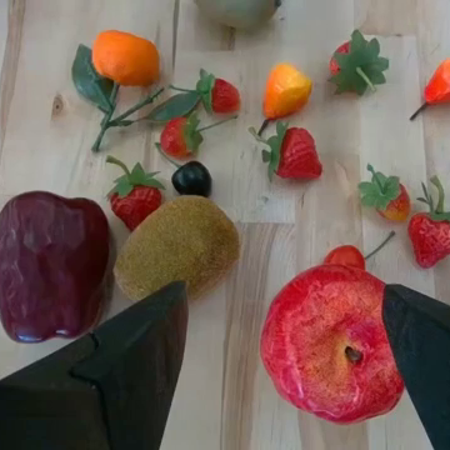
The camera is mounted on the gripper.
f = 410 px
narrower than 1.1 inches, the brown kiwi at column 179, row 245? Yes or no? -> no
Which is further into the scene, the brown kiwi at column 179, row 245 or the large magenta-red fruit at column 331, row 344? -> the brown kiwi
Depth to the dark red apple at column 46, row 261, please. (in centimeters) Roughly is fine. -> 21 centimeters
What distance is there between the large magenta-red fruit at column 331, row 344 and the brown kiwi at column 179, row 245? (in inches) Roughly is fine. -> 4 inches
